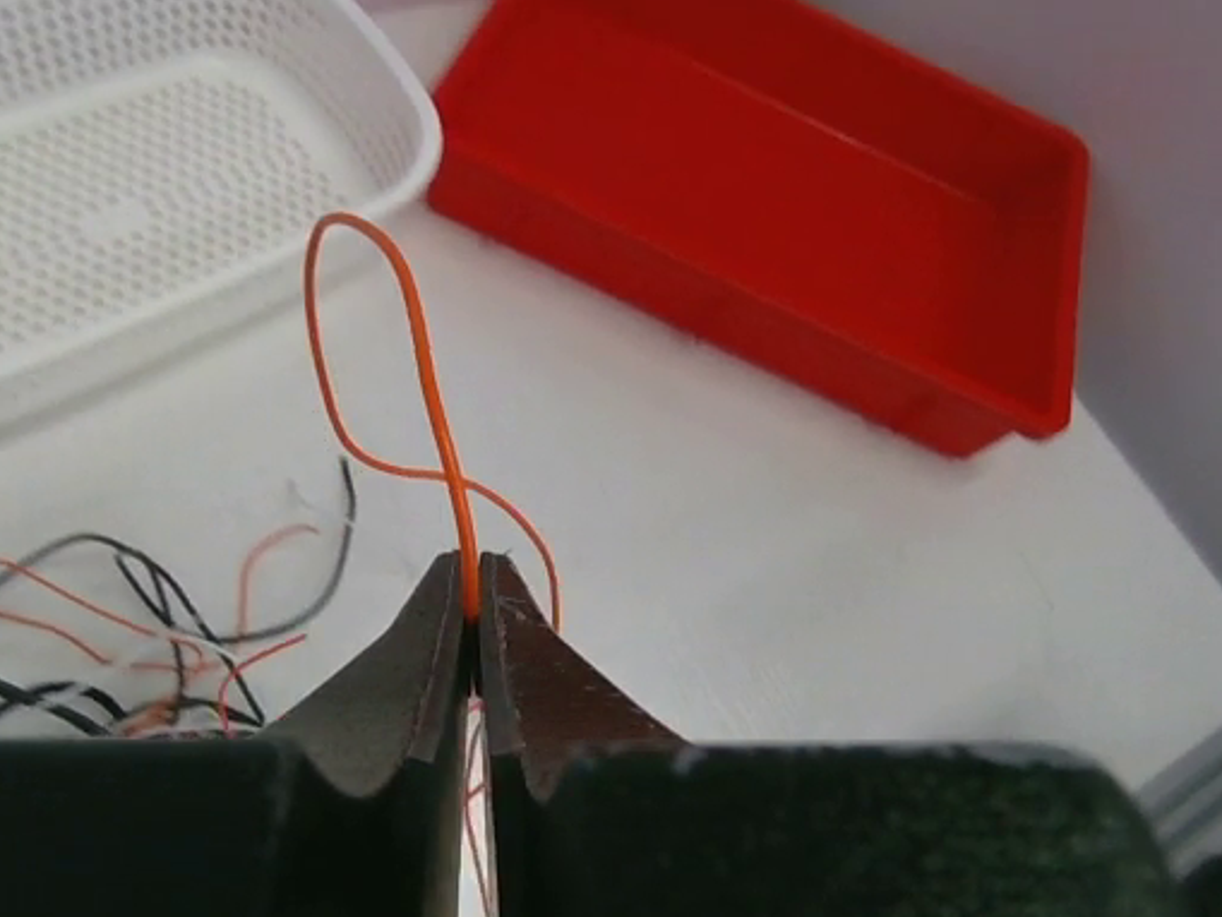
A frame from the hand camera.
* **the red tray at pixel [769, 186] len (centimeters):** 44
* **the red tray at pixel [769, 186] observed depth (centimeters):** 71
